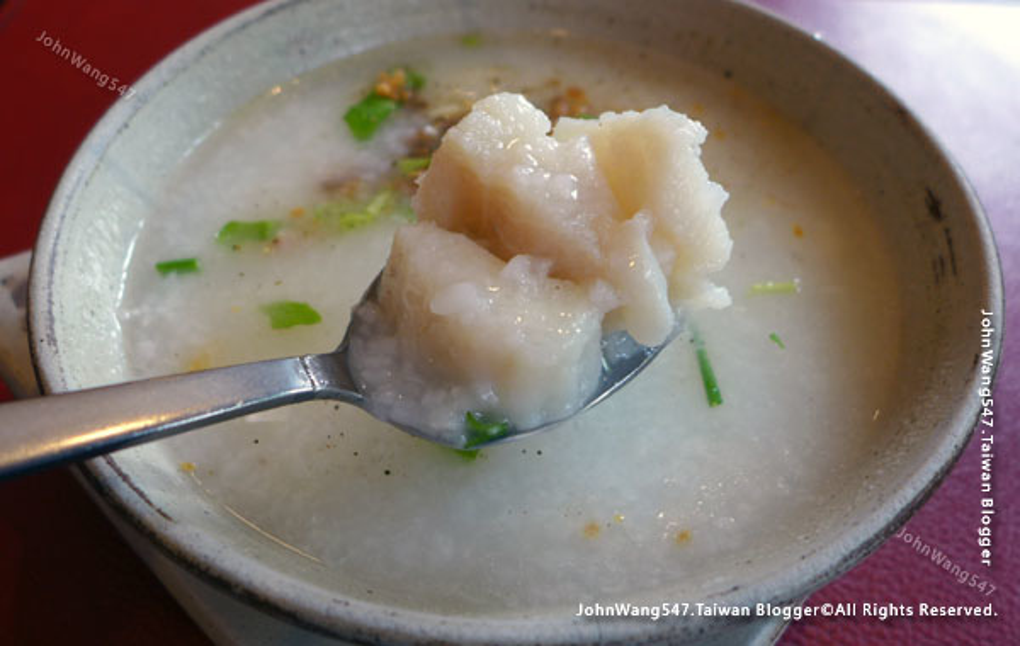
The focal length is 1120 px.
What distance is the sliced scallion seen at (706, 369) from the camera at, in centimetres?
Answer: 18.2 cm.
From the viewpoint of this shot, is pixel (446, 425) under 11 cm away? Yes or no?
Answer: No.
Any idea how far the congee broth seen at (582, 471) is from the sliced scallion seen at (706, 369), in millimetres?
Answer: Somewhere around 28 mm.
